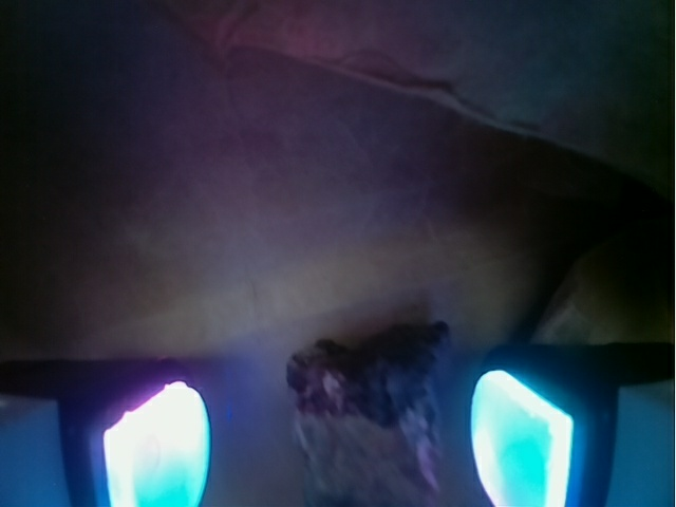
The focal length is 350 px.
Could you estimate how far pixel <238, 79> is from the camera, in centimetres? 9.7
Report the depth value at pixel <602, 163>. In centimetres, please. 9.6
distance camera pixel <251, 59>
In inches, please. 3.9
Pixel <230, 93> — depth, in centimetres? 9.6
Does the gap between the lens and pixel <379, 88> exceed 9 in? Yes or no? no
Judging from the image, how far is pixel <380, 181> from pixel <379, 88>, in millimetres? 29
